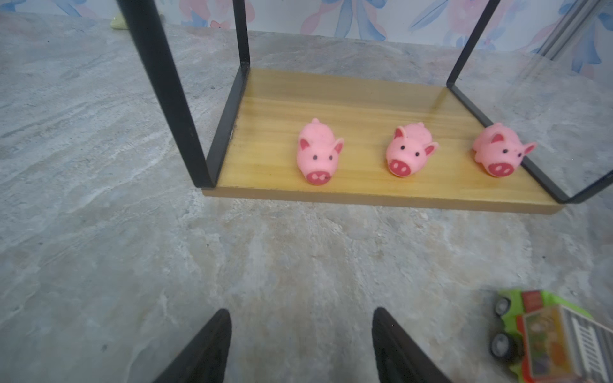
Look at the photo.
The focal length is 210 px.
**I want to know how far the grey-green car at <547, 337> is from the camera.
A) 2.4 cm
B) 1.2 cm
C) 4.8 cm
D) 9.5 cm**
D

**What's the depth to point <258, 206>?
A) 7.2 cm
B) 16.0 cm
C) 10.7 cm**
B

**Work out how far point <394, 190> is from the camera's viewpoint.
A) 9.1 cm
B) 16.7 cm**
B

**Say which is nearer to the lens: the bare table at <99, 232> or point <356, 86>.
A) the bare table at <99, 232>
B) point <356, 86>**
A

**Identify whichever of point <132, 131> and point <138, 339> lies farther from the camera.
A) point <132, 131>
B) point <138, 339>**
A

**Please verify whether the lens is less than 22 cm from point <96, 308>.
A) No
B) Yes**
B

